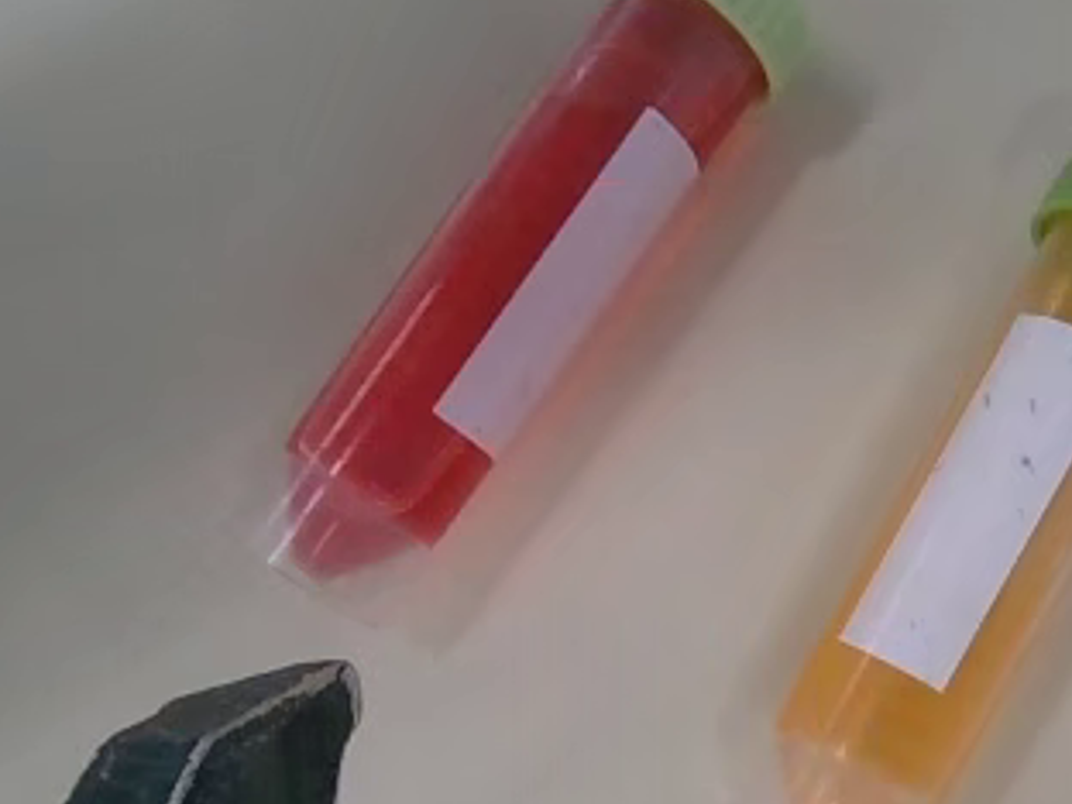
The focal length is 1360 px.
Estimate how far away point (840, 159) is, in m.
0.22
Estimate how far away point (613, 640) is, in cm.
21.2
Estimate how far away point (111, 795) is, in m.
0.07
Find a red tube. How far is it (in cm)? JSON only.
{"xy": [383, 462], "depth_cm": 19.7}
